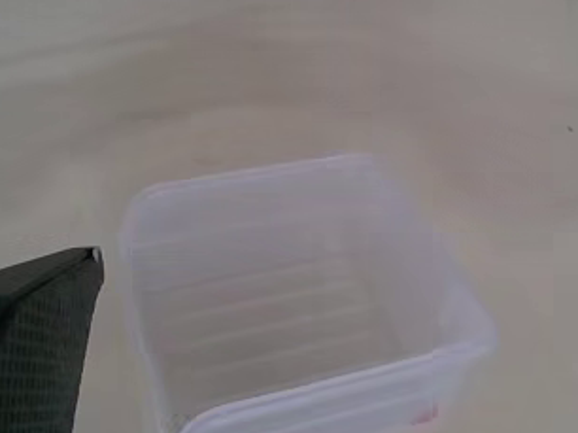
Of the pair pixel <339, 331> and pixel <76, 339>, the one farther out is pixel <339, 331>.
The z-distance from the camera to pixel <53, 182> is 33.9 centimetres.
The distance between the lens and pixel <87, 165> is 34.9 centimetres.
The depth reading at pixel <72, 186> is 33.7 centimetres.
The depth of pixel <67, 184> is 33.8 centimetres.
